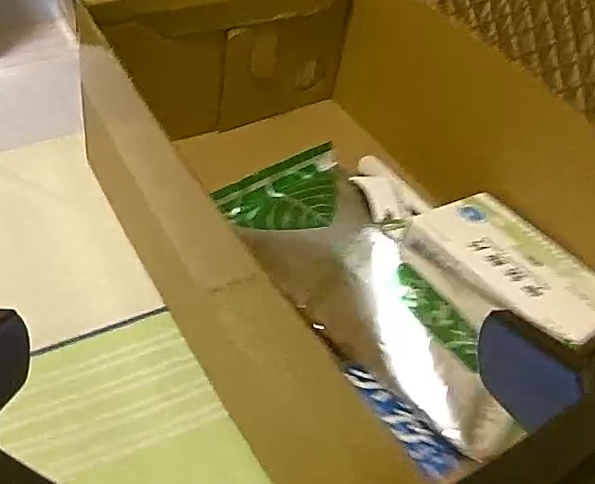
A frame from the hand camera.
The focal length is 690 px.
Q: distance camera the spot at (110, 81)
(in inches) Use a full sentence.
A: The spot at (110, 81) sits 13.9 in from the camera.
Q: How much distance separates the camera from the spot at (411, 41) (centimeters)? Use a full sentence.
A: Relative to the camera, the spot at (411, 41) sits at a depth of 46.0 cm.
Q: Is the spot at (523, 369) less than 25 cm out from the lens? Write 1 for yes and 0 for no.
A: 1
